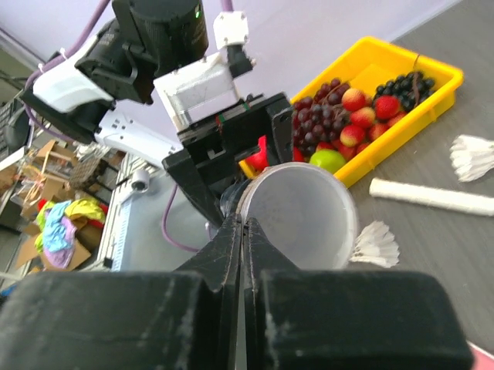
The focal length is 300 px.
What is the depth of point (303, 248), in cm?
16.9
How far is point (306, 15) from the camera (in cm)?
66.6
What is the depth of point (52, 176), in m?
2.412
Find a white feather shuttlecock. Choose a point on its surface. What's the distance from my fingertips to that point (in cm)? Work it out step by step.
Where the fingertips would meet: at (242, 221), depth ≈ 14.9 cm
White feather shuttlecock: at (376, 247), depth ≈ 41.8 cm
Ahead = object depth - fingertip depth = 41.8 - 14.9 = 26.9 cm
Right of the fingertips ≈ 18.1 cm
Down from the fingertips ≈ 6.9 cm
Straight-line distance = √(ahead² + right² + down²) = √(26.9² + 18.1² + 6.9²) = 33.1 cm
